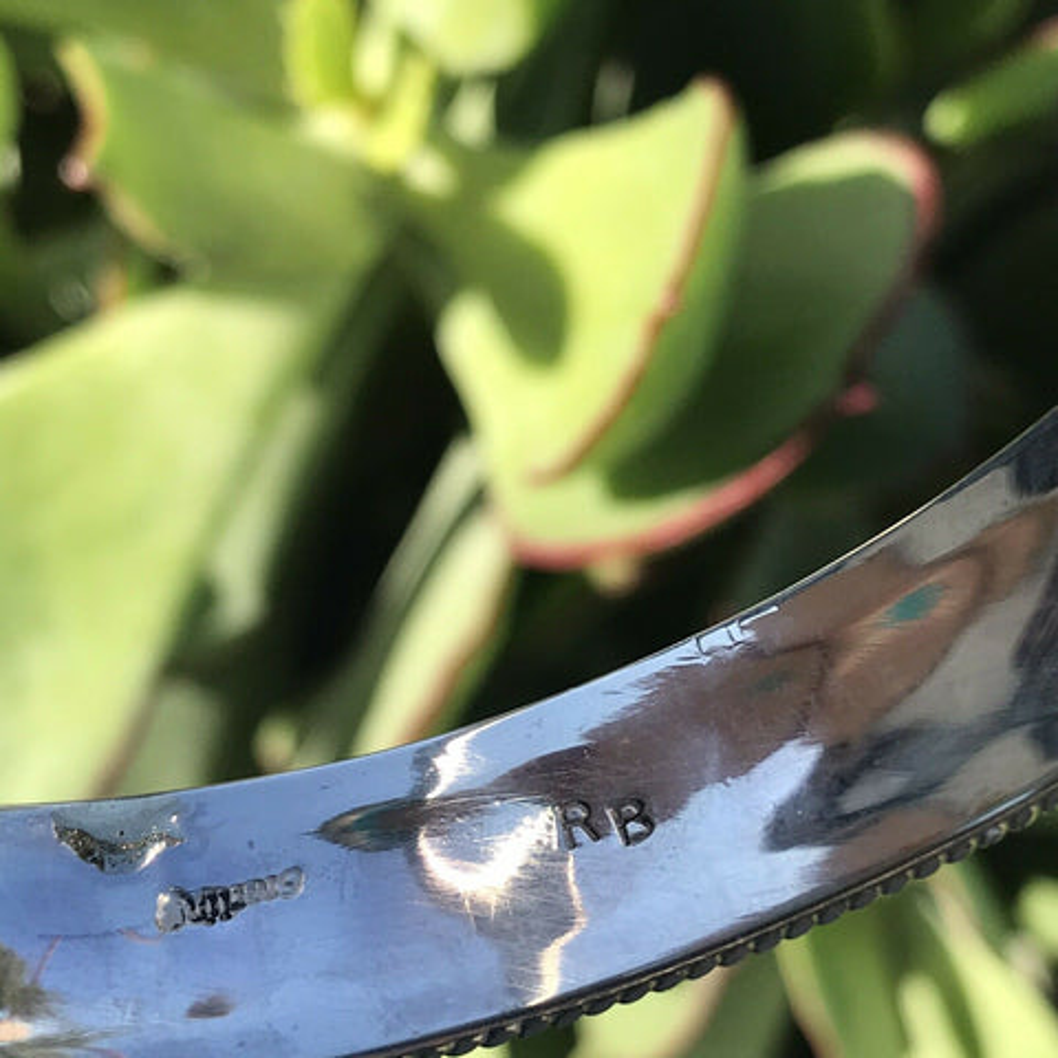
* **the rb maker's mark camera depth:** 4.1 inches
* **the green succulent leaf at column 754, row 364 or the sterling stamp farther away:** the green succulent leaf
